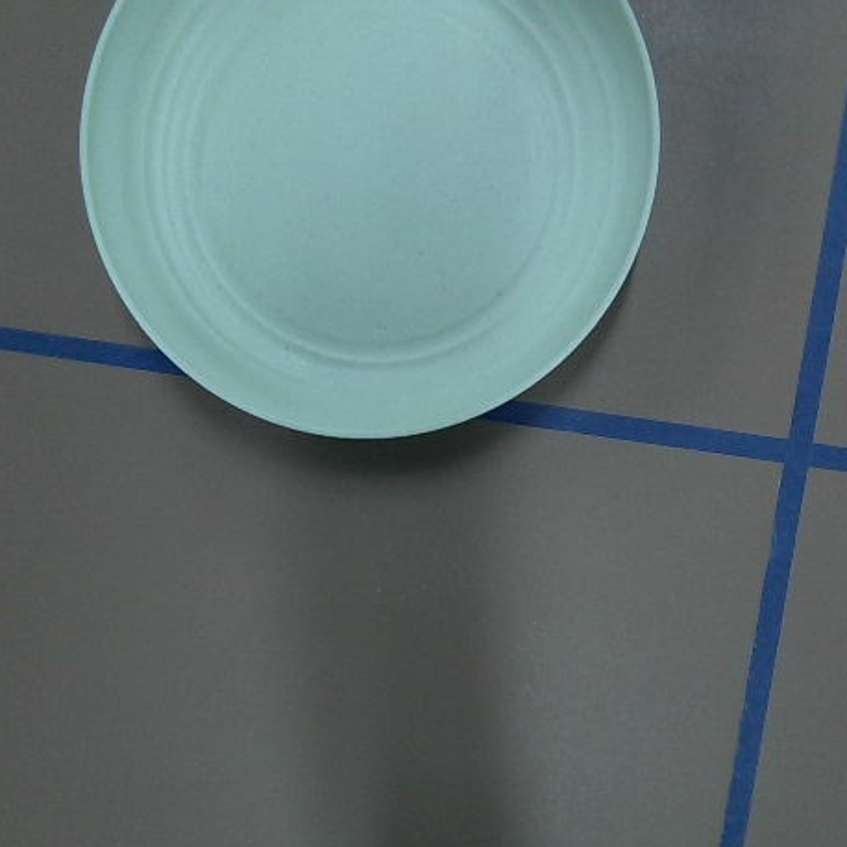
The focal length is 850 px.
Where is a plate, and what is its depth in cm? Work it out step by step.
Location: (368, 211)
Opposite edges: (89, 219), (648, 219)
Size in the image = 648 - 89 = 559 px
Physical size ~ 22.1 cm
Distance from the camera = focal length * physical size / size in the image = 850 * 22.1 / 559 = 33.6 cm
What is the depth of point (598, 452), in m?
0.365
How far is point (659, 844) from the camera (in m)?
0.373
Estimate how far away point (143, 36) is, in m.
0.342
